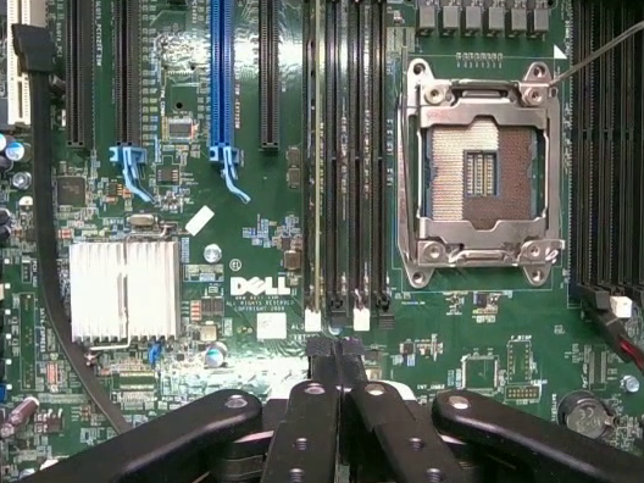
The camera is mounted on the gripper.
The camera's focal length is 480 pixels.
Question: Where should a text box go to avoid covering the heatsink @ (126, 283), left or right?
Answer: right

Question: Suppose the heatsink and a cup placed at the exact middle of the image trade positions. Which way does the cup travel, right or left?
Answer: left

